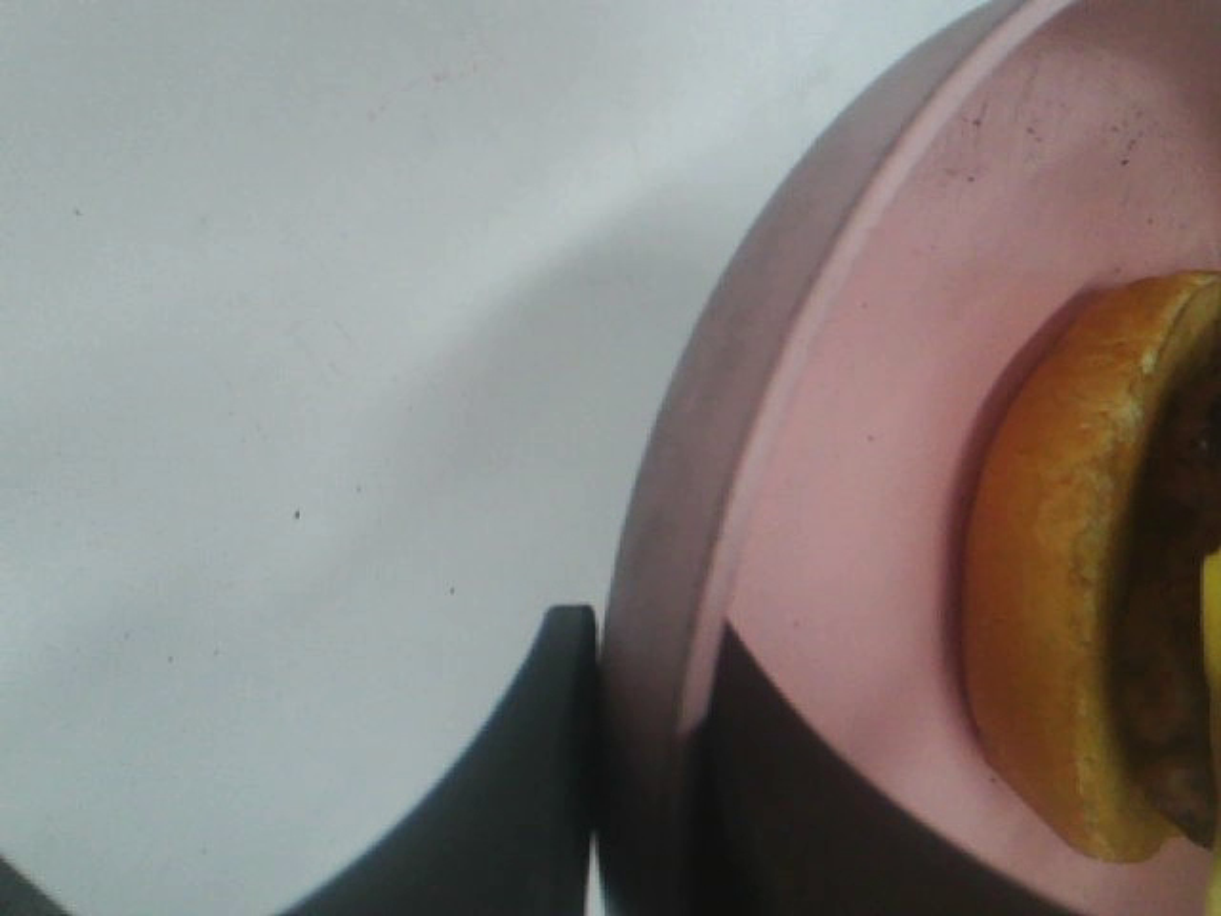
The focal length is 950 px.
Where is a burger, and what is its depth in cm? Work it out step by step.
Position in the image: (1069, 630)
Opposite edges: (1090, 300), (1090, 855)
Apparent span = 855 - 300 = 555 px
Actual span ≈ 9.0 cm
Depth = focal length × actual span / apparent span = 950 × 9.0 / 555 = 15.4 cm
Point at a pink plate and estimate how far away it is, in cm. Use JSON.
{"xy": [859, 437], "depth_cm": 14.2}
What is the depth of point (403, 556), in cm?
27.3
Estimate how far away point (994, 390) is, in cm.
15.9
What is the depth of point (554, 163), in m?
0.288
